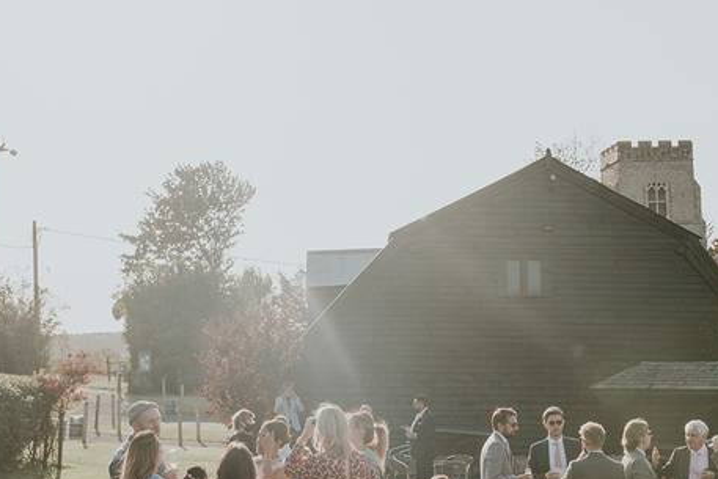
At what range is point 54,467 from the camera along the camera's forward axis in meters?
28.8

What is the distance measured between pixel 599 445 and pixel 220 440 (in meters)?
33.5

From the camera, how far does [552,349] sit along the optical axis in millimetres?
27492

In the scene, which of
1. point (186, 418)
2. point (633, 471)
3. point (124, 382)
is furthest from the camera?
point (124, 382)

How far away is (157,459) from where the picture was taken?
784 centimetres

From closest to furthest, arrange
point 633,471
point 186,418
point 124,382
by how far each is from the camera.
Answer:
point 633,471 → point 186,418 → point 124,382

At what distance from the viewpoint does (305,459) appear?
8.09m

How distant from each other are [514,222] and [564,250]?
1.53m

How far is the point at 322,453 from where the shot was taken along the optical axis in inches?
317

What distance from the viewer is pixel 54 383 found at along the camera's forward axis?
99.6 feet

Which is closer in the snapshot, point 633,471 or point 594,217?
point 633,471

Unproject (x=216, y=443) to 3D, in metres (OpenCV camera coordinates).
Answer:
(-5.19, 7.54, 40.59)

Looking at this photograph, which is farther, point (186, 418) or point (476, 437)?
point (186, 418)

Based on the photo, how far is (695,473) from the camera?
36.9 ft

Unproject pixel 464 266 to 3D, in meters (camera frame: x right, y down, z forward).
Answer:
(2.75, 0.70, 28.15)

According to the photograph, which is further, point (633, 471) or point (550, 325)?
point (550, 325)

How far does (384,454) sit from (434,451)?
51.7 ft

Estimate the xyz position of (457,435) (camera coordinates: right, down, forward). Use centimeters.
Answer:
(245, 489, 2666)

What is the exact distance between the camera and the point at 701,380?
21119mm

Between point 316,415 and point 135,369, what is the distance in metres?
75.1

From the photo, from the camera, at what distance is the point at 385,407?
1079 inches

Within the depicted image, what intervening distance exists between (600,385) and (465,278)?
18.1ft

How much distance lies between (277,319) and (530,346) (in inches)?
629
